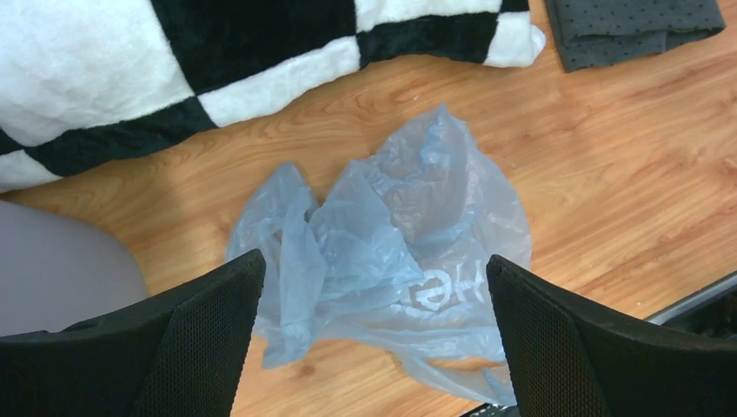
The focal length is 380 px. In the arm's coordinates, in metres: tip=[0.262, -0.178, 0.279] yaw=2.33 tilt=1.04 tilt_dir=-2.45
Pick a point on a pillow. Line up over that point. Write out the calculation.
Pillow: at (131, 74)
Going straight down, the gripper lands at: (350, 266)
Error right in the image ≈ -0.167 m
Error up in the image ≈ 0.134 m
Image right, in the arm's axes = (cos(yaw), sin(yaw)) = (cos(2.33), sin(2.33)) = (-0.688, 0.725)
Image up, in the arm's axes = (-sin(yaw), cos(yaw)) = (-0.725, -0.688)
Move = error right × image right + error up × image up = -0.167 × (-0.688, 0.725) + 0.134 × (-0.725, -0.688) = (0.018, -0.213) m
Goal = tip + move = (0.262, -0.178) + (0.018, -0.213) = (0.280, -0.391) m
Distance to move = √(0.018² + (-0.213)²) = 0.214 m
Lined up already (within 0.02 m)? 0.214 ≥ 0.02, so no
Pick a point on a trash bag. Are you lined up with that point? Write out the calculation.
Trash bag: at (377, 255)
Going straight down, the gripper lands at: (350, 266)
Error right in the image ≈ 0.021 m
Error up in the image ≈ 0.009 m
Image right, in the arm's axes = (cos(yaw), sin(yaw)) = (cos(2.33), sin(2.33)) = (-0.688, 0.725)
Image up, in the arm's axes = (-sin(yaw), cos(yaw)) = (-0.725, -0.688)
Move = error right × image right + error up × image up = 0.021 × (-0.688, 0.725) + 0.009 × (-0.725, -0.688) = (-0.021, 0.009) m
Goal = tip + move = (0.262, -0.178) + (-0.021, 0.009) = (0.241, -0.169) m
Distance to move = √((-0.021)² + 0.009²) = 0.023 m
Lined up (within 0.02 m)? 0.023 ≥ 0.02, so no
